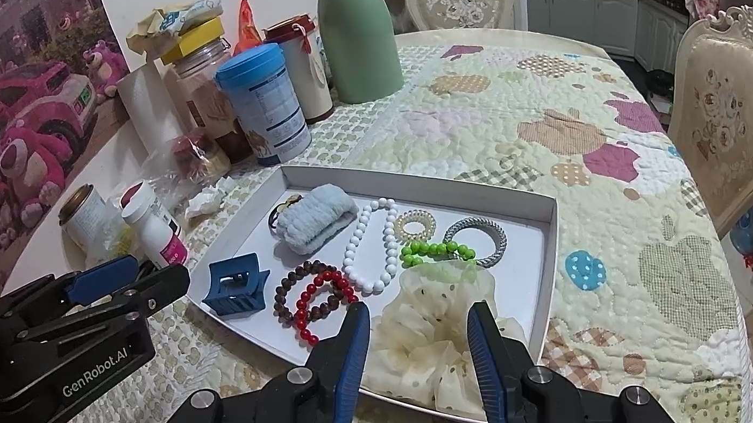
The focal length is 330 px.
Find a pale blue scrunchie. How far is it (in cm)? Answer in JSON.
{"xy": [309, 222], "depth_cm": 32.0}
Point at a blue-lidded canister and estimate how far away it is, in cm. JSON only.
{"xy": [255, 81], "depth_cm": 38.5}
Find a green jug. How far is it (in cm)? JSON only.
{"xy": [354, 15], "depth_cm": 46.7}
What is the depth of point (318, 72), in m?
0.494
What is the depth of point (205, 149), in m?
0.444
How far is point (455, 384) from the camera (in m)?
0.197
